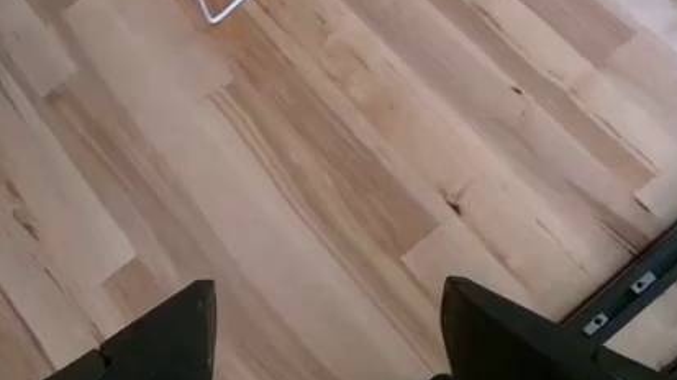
Q1. In this image, is the point at (446, 102) over 20 cm away from the camera?
Options: No | Yes
A1. Yes

Q2. Estimate, in the real 3D scene, the distance from the point at (97, 362) to the point at (436, 54).
Options: 73.1 cm | 15.9 cm | 34.1 cm | 156.8 cm
A2. 34.1 cm

Q3. How far away does the point at (602, 149) sit from the point where this was shot?
Options: 35.2 cm | 62.2 cm | 20.0 cm | 11.3 cm
A3. 35.2 cm

Q4. Is the point at (597, 195) at less than 80 cm from the camera?
Options: Yes | No
A4. Yes

Q5. What is the distance between the camera and the point at (590, 144)?
Options: 35.4 cm | 65.5 cm
A5. 35.4 cm

Q6. Is distance camera to the point at (436, 54) smaller than 70 cm?
Options: No | Yes
A6. Yes

Q7. Quick one: depth of the point at (97, 362)?
Options: 6.6 cm | 10.6 cm
A7. 6.6 cm

